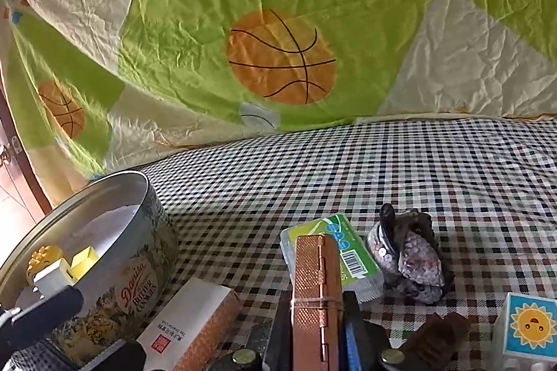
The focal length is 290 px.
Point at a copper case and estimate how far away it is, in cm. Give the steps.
Pixel: (317, 295)
Endpoints: (292, 328), (340, 328)
Size in the image = 340 - 292 = 48 px
True size ~ 1.6 cm
Depth = focal length * true size / size in the image = 290 * 1.6 / 48 = 9.7 cm
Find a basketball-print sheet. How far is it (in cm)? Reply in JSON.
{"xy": [151, 26], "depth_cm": 33.6}
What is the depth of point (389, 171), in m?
0.31
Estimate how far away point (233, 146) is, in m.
0.47
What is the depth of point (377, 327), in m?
0.10
